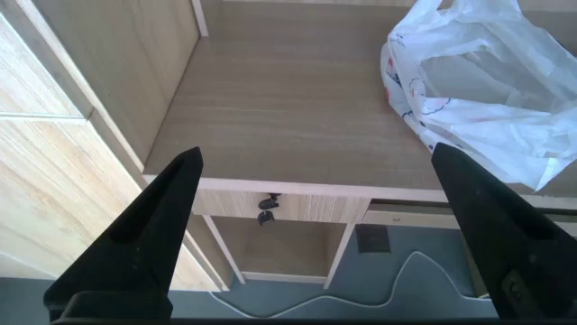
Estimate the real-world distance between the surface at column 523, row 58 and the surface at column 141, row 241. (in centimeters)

58.8 cm

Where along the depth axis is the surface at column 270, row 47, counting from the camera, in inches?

21.6 in

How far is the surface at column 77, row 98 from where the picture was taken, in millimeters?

286 mm

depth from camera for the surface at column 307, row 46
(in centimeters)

55.3 cm

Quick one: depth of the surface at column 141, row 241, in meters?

0.080 m

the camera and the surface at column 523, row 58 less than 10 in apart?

no

